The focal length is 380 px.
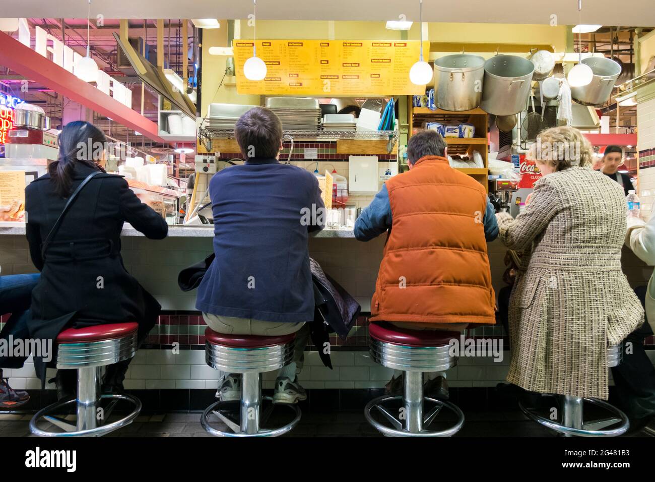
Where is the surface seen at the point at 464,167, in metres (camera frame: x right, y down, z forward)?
(1.62, -0.87, 4.53)

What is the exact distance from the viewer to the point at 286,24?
4672 millimetres

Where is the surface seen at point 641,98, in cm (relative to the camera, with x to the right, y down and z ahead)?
(370, -169, 452)

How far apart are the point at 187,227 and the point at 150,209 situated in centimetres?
29

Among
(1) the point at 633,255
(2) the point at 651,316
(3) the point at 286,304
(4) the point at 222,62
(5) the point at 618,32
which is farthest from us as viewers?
(5) the point at 618,32

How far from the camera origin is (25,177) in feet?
8.25

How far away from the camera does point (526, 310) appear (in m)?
1.87

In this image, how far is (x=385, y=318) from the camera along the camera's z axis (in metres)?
1.74

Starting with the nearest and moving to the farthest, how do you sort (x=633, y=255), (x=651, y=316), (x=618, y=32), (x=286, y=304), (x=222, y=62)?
(x=286, y=304)
(x=651, y=316)
(x=633, y=255)
(x=222, y=62)
(x=618, y=32)

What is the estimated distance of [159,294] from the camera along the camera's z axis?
2.44m

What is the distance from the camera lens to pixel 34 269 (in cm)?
241

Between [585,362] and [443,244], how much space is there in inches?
34.0

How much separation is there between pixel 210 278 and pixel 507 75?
3449 millimetres

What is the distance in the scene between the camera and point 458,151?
4988mm

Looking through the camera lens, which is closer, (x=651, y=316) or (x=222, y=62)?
(x=651, y=316)

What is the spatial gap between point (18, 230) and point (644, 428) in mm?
3661

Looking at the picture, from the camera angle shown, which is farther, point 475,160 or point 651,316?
point 475,160

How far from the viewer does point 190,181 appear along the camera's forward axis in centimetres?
452

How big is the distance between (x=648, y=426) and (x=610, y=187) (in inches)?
58.8

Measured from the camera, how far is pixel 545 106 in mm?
3877

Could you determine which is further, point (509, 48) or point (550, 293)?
point (509, 48)

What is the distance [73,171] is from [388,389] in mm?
2020

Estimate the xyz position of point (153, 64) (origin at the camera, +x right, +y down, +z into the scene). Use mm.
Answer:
(-2214, -2252, 4887)
